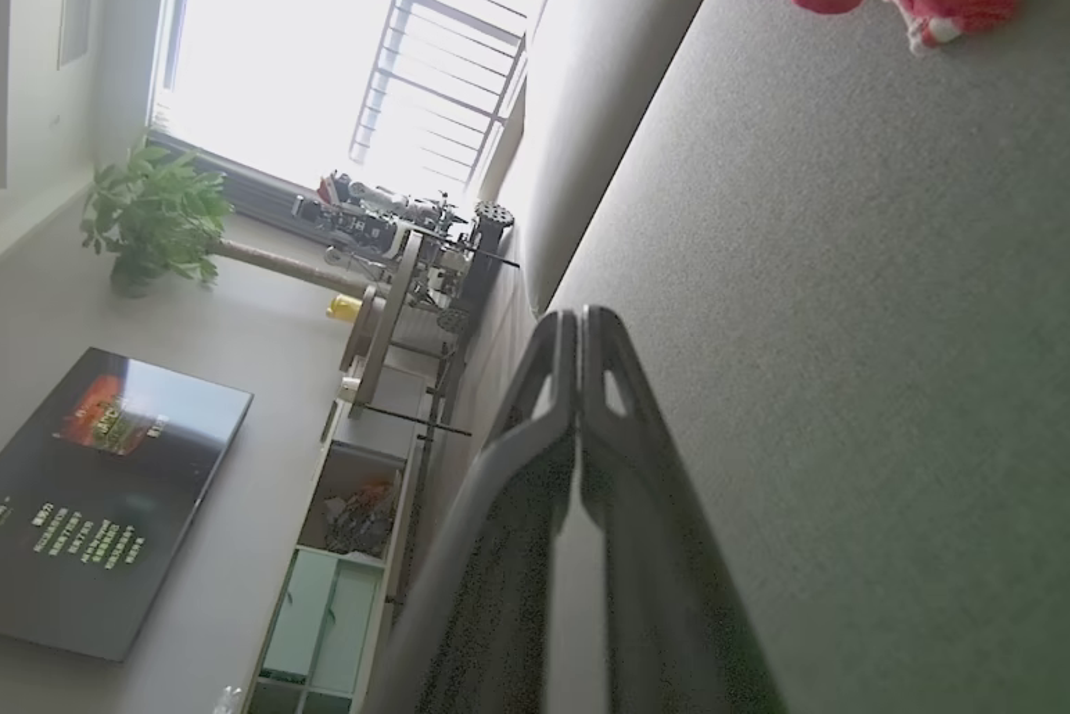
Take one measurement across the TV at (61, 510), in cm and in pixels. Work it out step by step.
Physical span ≈ 125.4 cm
Edges: (1, 634), (134, 360)
Span in pixels = sqrt((134 - 1)^2 + (634 - 360)^2) = 305 px
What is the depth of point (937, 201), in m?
0.186
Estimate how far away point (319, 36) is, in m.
4.130
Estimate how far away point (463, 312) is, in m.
3.462
